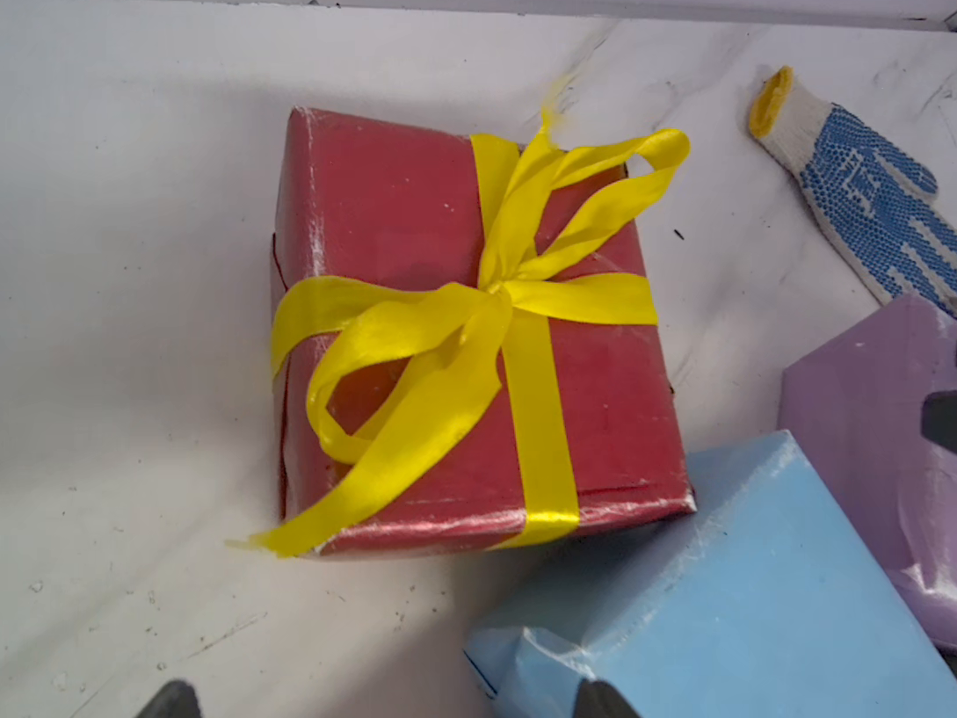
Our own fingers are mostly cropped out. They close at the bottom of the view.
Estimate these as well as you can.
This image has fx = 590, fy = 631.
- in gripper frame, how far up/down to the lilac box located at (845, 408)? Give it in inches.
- Down by 2.1 inches
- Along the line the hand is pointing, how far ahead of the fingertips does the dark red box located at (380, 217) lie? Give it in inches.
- 5.2 inches
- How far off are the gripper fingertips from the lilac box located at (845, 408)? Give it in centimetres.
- 29.5 centimetres
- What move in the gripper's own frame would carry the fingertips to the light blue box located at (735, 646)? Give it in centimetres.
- Right by 10.7 centimetres, down by 6.7 centimetres, forward by 6.9 centimetres
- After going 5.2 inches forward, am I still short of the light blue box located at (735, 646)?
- No
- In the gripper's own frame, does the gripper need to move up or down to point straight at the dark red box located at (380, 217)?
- Up
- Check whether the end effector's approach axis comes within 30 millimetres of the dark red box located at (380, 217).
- No
